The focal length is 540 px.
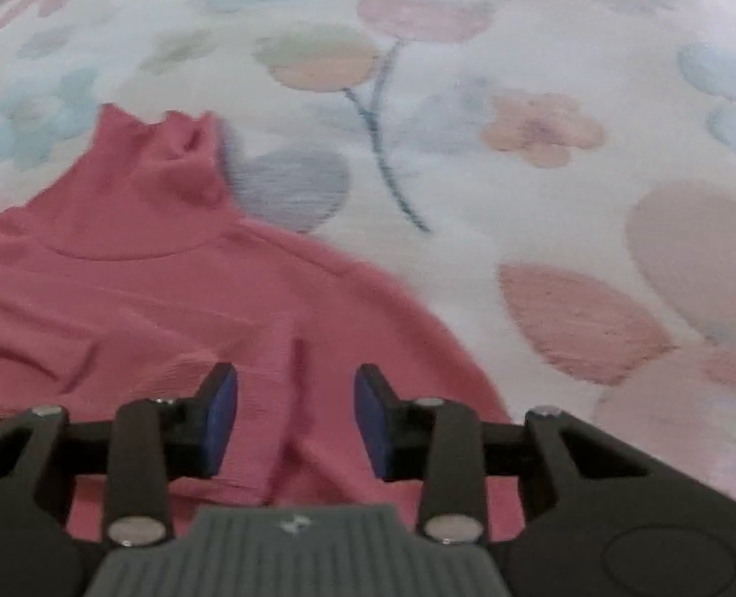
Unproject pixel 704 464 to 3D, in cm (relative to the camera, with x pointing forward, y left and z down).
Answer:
(19.8, -15.1, 7.6)

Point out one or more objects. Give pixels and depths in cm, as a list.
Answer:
- floral bedspread (484, 2): 38.4 cm

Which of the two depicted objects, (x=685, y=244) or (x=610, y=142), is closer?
(x=685, y=244)

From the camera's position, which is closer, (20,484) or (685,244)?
(20,484)

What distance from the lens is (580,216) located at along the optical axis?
0.888 ft

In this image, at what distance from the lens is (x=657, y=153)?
28.0 centimetres

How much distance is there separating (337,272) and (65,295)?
0.159 m

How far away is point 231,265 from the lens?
0.281 meters

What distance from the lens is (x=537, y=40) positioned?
348mm

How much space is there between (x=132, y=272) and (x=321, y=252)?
0.355ft

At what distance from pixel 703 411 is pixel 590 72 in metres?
0.232

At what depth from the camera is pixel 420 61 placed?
35.1 cm

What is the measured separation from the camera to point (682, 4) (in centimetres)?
34.5

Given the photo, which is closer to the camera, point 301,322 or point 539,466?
point 539,466

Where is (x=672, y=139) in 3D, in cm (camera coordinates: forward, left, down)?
(28.3, -19.0, -9.2)

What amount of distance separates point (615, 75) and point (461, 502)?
0.344 meters

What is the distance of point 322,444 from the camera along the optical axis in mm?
213

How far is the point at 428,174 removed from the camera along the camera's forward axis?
0.985ft
